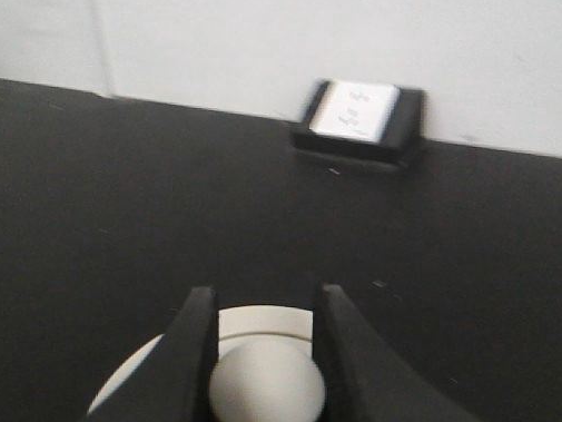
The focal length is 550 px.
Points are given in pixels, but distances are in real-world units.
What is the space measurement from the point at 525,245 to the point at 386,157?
0.20 metres

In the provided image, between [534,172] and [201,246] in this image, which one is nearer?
[201,246]

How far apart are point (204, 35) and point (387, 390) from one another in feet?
2.68

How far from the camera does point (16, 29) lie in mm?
1039

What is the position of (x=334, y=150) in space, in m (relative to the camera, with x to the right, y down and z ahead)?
(0.068, -0.077, 0.700)

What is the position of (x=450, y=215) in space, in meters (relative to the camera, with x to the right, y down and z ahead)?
(0.173, 0.004, 0.570)

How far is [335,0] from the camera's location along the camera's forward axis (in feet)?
2.29

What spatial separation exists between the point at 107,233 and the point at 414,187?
342 mm

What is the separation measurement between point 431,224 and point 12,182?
1.726 ft

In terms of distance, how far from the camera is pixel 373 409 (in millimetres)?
76

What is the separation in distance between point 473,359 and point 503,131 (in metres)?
0.37

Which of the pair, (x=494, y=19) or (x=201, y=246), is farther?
(x=494, y=19)

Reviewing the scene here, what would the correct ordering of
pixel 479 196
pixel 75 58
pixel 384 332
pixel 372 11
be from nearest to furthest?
pixel 384 332, pixel 479 196, pixel 372 11, pixel 75 58

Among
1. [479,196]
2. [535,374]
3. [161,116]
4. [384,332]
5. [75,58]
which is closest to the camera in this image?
[535,374]

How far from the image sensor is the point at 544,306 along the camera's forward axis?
448 mm

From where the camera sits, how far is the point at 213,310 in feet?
0.36

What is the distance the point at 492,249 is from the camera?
517 mm

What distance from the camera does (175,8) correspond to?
83.1 centimetres

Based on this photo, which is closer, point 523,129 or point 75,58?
point 523,129

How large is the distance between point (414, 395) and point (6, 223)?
0.63 m

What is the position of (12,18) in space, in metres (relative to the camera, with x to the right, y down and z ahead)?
(-0.512, -0.368, 1.026)

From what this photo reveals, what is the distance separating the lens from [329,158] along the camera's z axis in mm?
700

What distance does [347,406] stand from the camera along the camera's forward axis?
90mm
